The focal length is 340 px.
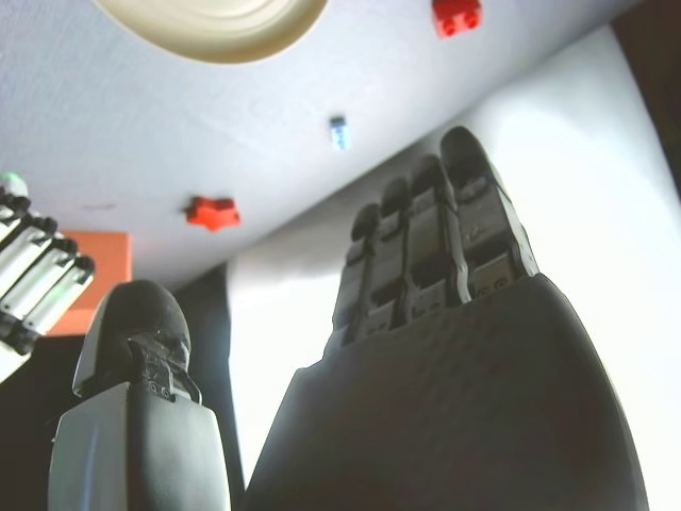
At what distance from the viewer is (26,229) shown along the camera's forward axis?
186 millimetres

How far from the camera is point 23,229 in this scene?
0.609ft

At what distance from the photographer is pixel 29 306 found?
18.2 centimetres

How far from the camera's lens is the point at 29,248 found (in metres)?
0.18

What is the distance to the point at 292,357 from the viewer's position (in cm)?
63.9

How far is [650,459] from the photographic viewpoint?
1.279ft

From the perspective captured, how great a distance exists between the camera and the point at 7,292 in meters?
0.18

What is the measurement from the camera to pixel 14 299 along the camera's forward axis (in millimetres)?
177

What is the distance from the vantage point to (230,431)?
721 mm
